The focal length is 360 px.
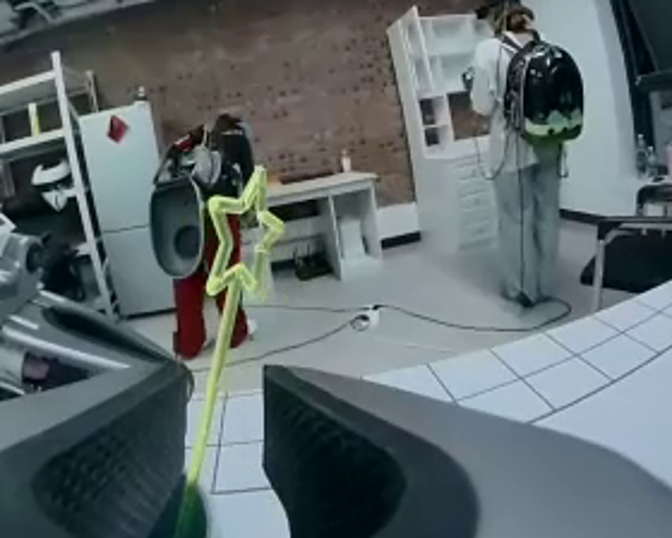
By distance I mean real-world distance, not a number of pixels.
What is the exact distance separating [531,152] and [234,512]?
196.4 centimetres

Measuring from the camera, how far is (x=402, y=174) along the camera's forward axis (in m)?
3.241

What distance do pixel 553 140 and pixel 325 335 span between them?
1519 mm

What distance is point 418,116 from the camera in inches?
112.56

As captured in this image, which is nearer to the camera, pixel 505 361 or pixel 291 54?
pixel 505 361

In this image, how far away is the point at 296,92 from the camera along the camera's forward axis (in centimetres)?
277.9

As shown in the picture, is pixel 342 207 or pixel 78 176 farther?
pixel 342 207

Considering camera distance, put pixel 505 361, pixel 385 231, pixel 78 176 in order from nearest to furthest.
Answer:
pixel 505 361 → pixel 78 176 → pixel 385 231

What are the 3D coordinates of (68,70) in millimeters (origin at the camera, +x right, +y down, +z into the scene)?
(-1861, -1375, 1839)

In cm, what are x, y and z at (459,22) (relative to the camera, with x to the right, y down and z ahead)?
(120.3, -204.1, 277.4)

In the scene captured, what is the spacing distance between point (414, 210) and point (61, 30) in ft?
11.770

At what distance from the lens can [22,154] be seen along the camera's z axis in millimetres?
2068

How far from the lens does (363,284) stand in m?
2.695

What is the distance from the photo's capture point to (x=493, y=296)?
2220mm

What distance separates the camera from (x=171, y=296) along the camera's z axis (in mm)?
2429

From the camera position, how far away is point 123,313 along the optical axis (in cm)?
236.6

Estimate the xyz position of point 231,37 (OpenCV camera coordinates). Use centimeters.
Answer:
(-77.8, -189.2, 249.1)

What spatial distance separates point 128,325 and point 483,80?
2.673 metres

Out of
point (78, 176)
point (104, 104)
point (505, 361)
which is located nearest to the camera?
point (505, 361)

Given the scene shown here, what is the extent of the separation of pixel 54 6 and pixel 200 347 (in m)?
2.852

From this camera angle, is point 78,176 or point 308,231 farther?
point 308,231

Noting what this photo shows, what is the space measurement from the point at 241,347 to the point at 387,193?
6.312 feet

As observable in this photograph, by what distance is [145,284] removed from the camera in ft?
7.706
